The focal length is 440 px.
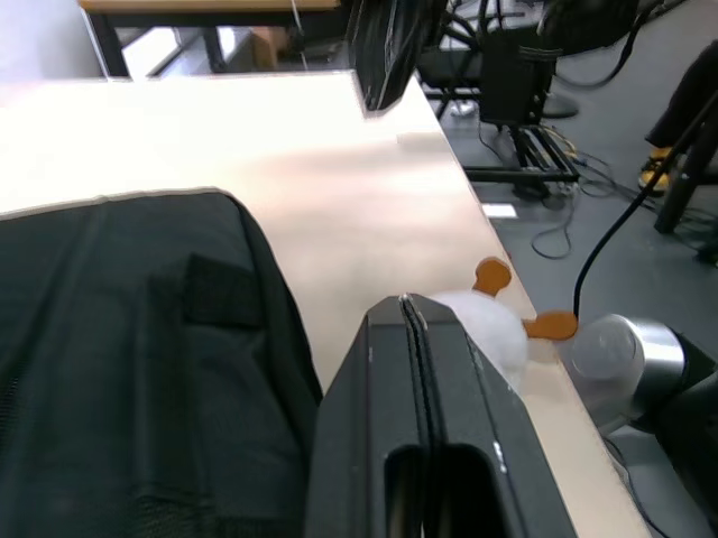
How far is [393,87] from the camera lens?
166 mm

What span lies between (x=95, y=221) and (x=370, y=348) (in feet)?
0.80

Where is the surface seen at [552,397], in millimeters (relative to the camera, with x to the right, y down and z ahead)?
(87, 59, 197)

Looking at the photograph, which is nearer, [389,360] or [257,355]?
[389,360]

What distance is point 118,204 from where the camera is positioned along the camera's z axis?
0.27 metres

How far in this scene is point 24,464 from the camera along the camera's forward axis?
14.0 centimetres

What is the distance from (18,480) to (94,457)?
2.2 cm

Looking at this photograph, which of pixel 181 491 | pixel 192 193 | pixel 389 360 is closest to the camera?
pixel 389 360

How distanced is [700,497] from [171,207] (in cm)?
40.2

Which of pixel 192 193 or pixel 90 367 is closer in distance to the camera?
pixel 90 367

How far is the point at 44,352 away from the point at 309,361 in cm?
10.9

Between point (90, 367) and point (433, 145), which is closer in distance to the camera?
point (90, 367)

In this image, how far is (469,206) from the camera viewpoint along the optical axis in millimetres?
328

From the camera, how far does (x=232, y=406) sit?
0.545 feet

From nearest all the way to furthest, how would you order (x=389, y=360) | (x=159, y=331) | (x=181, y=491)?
(x=389, y=360) < (x=181, y=491) < (x=159, y=331)

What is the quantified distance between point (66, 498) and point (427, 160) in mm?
338

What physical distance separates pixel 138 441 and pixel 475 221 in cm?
24.6

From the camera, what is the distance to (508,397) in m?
0.07

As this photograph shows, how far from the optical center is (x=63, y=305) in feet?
0.65

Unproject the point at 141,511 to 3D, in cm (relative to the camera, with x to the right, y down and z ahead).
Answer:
(-6.4, 7.3, 12.9)

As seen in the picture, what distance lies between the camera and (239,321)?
0.20m

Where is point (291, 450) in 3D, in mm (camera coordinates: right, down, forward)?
(-25, 67, 159)

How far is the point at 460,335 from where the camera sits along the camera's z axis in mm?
75
